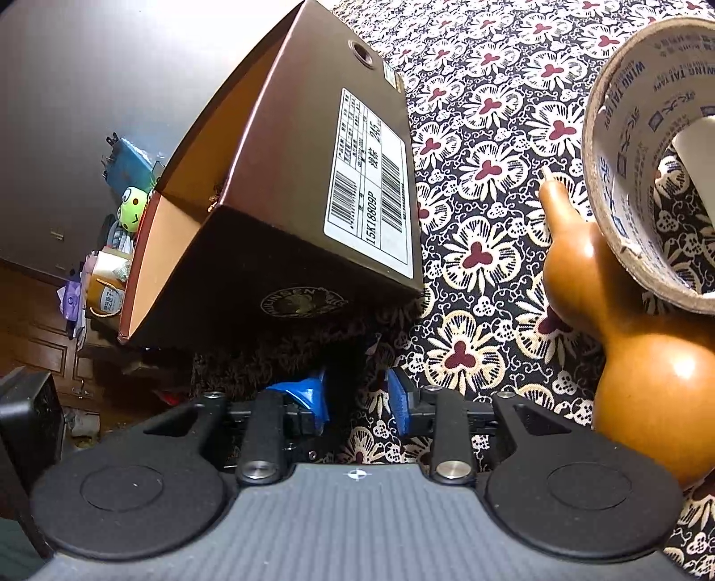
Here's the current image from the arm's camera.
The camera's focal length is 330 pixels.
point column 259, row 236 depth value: 112 millimeters
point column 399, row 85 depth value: 224 millimeters
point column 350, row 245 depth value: 135 millimeters
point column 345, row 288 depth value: 152 millimeters
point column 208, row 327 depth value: 192 millimeters
